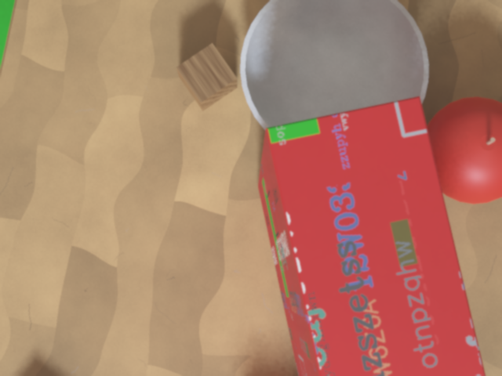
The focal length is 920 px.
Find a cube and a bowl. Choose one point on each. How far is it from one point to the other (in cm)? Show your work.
Cube: pixel (207, 77), depth: about 56.5 cm
Bowl: pixel (330, 58), depth: about 59.0 cm
Gap in the image plane: about 7.9 cm
Depth gap = 59.0 - 56.5 = 2.5 cm
Straight-line distance = sqrt(gap in the image plane^2 + depth gap^2) = sqrt(7.9^2 + 2.5^2) = 8.3 cm
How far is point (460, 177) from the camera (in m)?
0.54
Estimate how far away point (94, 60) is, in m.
0.59
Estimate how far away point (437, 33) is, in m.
0.60
